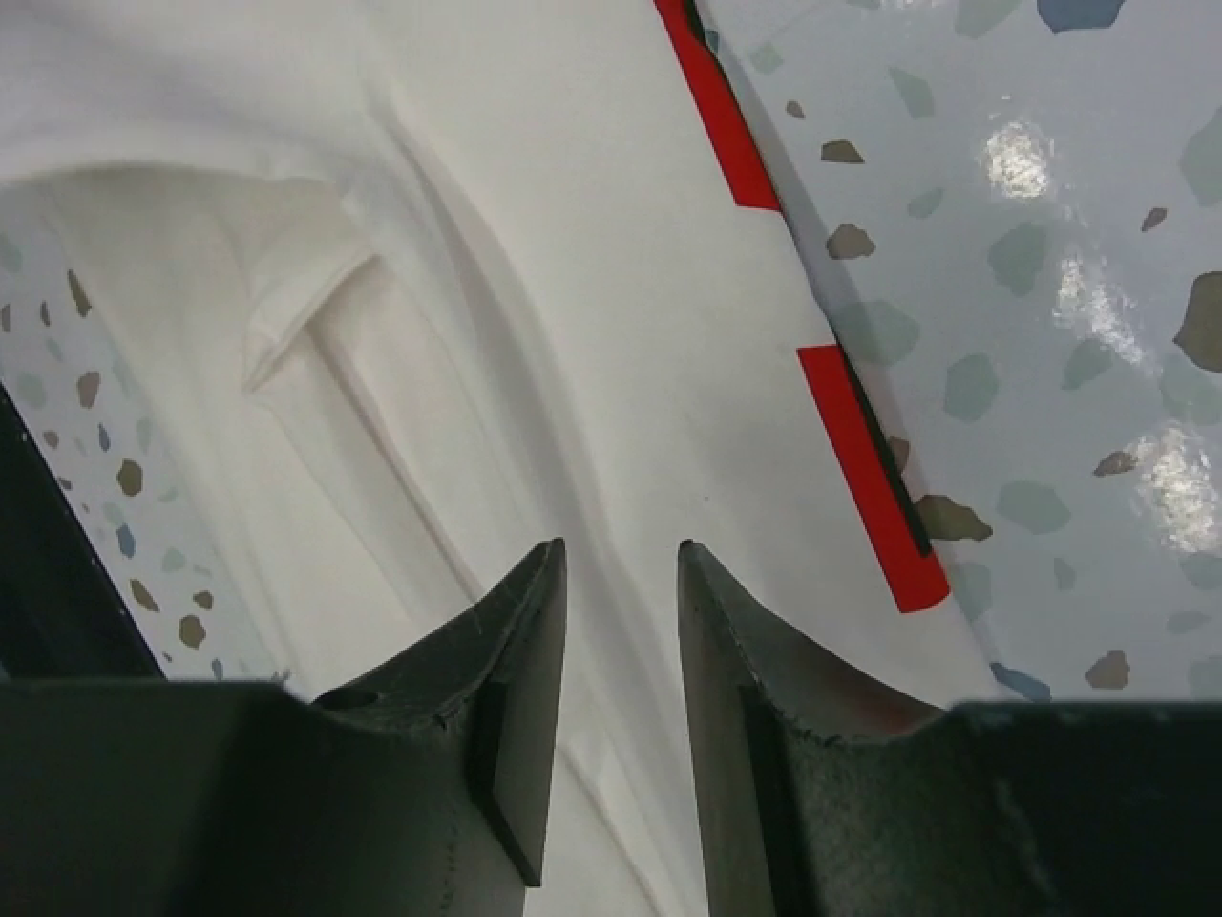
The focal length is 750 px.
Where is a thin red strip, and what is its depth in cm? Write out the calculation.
Location: (913, 577)
Edge pixels: (815, 347), (928, 606)
Size in pixels = √((928 - 815)² + (606 - 347)²) = 283 px
Real size ≈ 7.2 cm
Distance from the camera = focal length · real size / size in pixels = 750 · 7.2 / 283 = 19.1 cm
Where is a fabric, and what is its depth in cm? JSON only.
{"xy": [482, 316], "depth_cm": 21.6}
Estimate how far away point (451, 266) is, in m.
0.213
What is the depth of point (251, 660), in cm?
31.3
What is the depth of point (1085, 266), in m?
0.161
